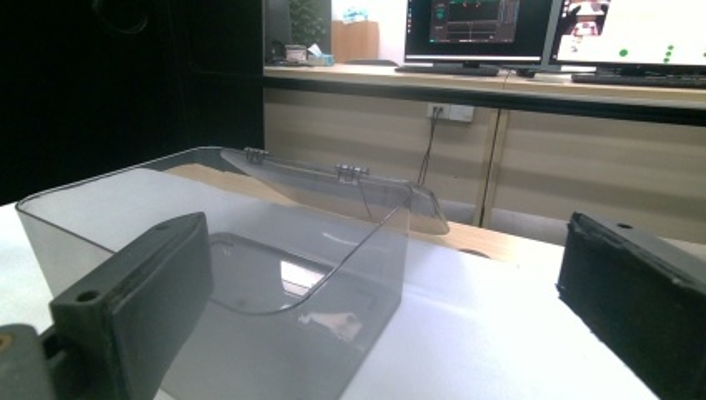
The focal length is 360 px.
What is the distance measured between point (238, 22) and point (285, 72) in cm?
25.7

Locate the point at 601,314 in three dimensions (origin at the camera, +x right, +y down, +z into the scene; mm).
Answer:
(53, 25, 77)

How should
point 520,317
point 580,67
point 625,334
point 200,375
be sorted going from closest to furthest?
point 625,334 < point 200,375 < point 520,317 < point 580,67

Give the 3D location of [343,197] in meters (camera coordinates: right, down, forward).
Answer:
(-0.007, -0.001, 0.314)

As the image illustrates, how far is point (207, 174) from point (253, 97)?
105.0 centimetres

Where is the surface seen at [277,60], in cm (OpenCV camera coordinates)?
(-41.5, -76.3, 199.2)

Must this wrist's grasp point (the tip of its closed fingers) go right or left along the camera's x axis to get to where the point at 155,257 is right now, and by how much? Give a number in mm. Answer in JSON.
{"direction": "left", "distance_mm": 47}

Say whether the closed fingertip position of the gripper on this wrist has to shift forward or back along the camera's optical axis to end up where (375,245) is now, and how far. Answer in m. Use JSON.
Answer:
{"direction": "forward", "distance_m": 0.098}

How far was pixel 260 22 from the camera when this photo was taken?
1236mm

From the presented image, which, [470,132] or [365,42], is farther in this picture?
[365,42]

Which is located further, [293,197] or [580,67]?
[580,67]

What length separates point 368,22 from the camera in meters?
3.53

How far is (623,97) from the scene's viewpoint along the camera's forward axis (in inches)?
38.12

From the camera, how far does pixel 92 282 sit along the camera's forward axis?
0.06m

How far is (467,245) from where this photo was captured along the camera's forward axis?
0.42m

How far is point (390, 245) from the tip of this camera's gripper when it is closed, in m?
0.13

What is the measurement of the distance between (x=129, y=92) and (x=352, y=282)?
1.58 metres

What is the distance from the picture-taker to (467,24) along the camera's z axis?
1563mm

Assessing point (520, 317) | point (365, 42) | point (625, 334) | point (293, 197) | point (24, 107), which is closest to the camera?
point (625, 334)

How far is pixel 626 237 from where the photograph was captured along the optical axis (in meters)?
0.07

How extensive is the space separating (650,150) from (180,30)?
1.69 m

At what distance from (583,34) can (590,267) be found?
5.456 feet

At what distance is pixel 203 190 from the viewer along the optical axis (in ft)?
1.23

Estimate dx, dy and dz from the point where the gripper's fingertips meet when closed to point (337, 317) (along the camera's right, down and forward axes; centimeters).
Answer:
(-1.6, 5.3, 6.9)

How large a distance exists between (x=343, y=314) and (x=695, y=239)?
1.55 m

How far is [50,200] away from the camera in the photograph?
248 millimetres

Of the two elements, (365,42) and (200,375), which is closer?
(200,375)
